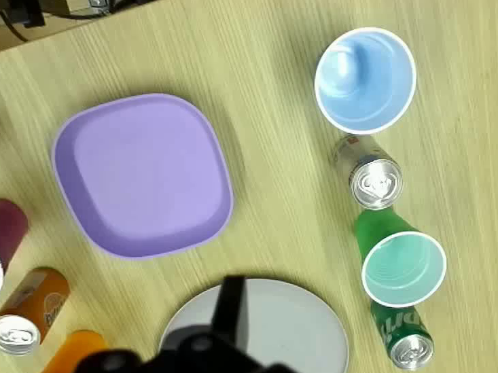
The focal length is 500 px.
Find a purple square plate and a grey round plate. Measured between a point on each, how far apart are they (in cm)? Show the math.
Purple square plate: at (145, 174), depth ≈ 58.1 cm
Grey round plate: at (290, 331), depth ≈ 69.0 cm
Gap in the image plane ≈ 26.7 cm
Depth gap = 69.0 - 58.1 = 10.9 cm
Distance = sqrt(gap in the image plane^2 + depth gap^2) = sqrt(26.7^2 + 10.9^2) = 28.8 cm
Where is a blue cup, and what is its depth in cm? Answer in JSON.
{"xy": [364, 79], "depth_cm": 55.7}
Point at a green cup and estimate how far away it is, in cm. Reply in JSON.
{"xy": [403, 268], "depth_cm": 59.5}
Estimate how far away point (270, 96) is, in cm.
55.9
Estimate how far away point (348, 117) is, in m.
0.496
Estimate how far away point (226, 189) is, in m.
0.583
